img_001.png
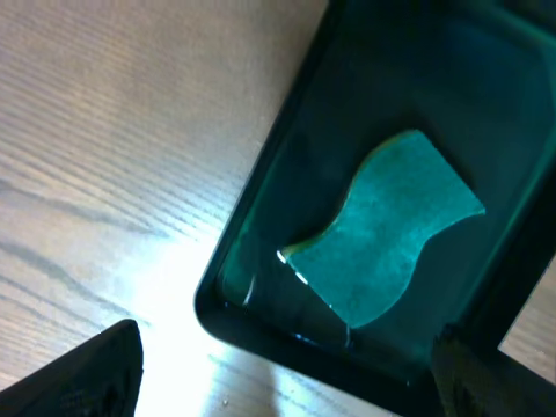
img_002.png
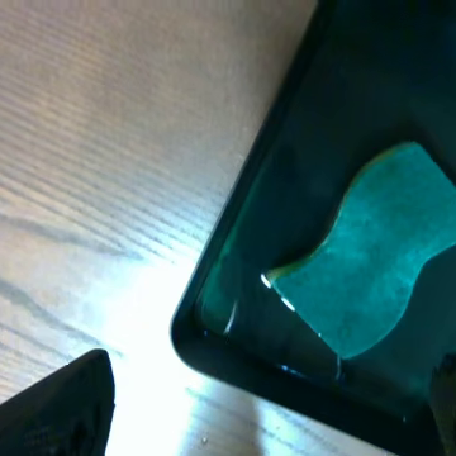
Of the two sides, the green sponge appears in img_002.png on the right.
